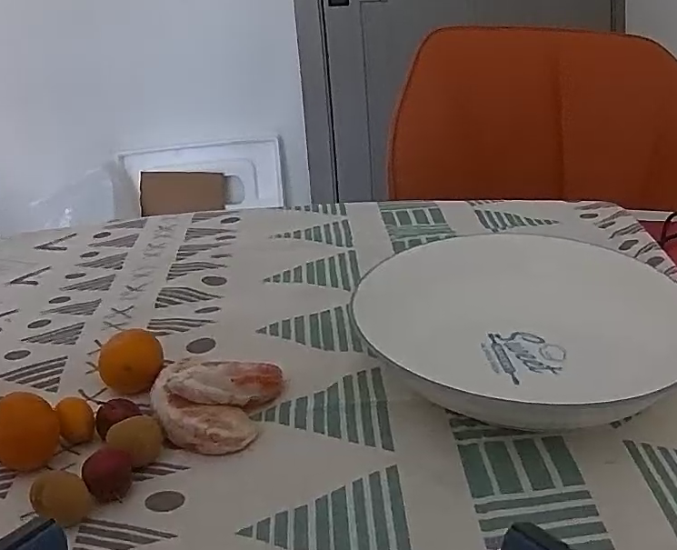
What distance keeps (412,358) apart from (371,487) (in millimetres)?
94

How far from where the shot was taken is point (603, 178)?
0.862 m

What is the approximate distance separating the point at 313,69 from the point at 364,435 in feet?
5.056

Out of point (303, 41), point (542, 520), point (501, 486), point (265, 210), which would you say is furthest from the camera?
point (303, 41)

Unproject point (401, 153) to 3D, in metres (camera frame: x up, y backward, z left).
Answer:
(0.147, -0.807, -0.076)

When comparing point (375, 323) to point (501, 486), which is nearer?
point (501, 486)

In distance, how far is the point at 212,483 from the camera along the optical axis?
0.303 m

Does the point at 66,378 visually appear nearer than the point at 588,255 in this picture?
Yes

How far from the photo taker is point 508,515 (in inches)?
10.78

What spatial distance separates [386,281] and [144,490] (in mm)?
194

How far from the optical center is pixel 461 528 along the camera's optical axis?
10.59 inches

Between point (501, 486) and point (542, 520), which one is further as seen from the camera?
point (501, 486)

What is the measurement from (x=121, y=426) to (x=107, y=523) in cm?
5.2

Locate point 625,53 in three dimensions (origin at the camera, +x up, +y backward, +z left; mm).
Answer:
(314, -847, -397)

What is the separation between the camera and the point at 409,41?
1707mm

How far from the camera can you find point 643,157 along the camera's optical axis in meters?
0.840

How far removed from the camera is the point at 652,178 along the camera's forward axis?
0.836 metres

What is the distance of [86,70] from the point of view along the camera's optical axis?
1.748m

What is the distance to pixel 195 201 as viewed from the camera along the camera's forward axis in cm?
183.3

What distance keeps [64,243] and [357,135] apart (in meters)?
1.273

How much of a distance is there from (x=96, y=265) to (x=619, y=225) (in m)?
0.449

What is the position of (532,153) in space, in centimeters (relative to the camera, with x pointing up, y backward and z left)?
(16.4, -86.5, -25.5)

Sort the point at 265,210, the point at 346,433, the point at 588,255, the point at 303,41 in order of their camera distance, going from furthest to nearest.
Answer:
the point at 303,41
the point at 265,210
the point at 588,255
the point at 346,433
